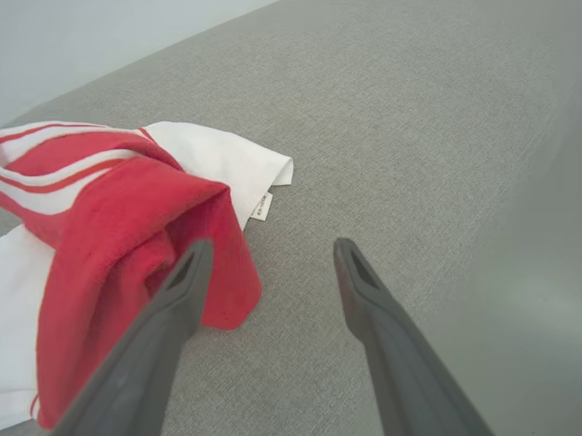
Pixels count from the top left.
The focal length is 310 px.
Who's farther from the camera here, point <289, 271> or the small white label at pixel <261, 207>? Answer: small white label at pixel <261, 207>
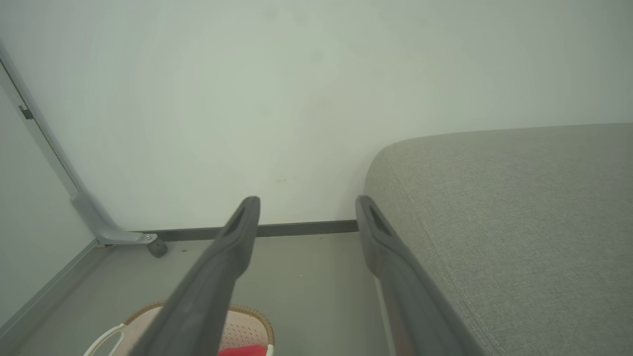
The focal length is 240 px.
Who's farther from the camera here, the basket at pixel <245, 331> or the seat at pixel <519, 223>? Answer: basket
